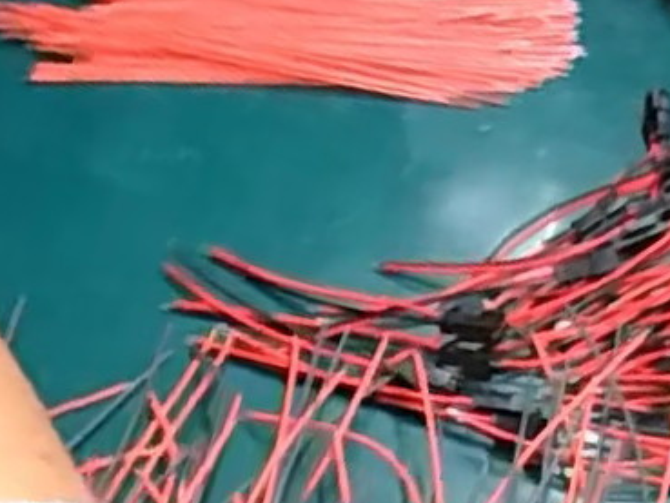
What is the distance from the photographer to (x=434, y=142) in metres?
0.434

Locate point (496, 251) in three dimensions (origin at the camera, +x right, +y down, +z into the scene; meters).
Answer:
(0.050, 0.000, 0.381)

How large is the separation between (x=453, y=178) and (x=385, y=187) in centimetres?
2.3

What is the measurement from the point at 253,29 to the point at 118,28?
48mm

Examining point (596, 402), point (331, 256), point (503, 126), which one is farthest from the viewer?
point (503, 126)

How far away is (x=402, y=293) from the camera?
0.371 meters

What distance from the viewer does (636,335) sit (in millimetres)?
341

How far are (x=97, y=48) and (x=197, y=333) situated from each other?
0.466 feet

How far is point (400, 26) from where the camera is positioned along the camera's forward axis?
473 millimetres

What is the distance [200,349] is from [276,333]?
22 mm

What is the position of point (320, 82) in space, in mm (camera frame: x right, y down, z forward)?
(-5, -62, 456)

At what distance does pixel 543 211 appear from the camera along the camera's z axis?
15.34 inches

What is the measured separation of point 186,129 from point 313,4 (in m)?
0.081

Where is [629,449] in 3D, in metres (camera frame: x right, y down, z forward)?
(0.079, 0.054, 0.326)

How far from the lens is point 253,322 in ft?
1.215

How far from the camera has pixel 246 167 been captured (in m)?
0.427

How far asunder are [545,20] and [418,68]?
62 millimetres

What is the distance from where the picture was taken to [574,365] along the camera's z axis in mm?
342

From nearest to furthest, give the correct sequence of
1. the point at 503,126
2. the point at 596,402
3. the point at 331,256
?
the point at 596,402 < the point at 331,256 < the point at 503,126

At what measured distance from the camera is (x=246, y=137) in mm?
438

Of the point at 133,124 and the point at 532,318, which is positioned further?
the point at 133,124

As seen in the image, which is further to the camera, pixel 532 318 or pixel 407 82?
pixel 407 82

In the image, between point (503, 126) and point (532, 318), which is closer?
point (532, 318)
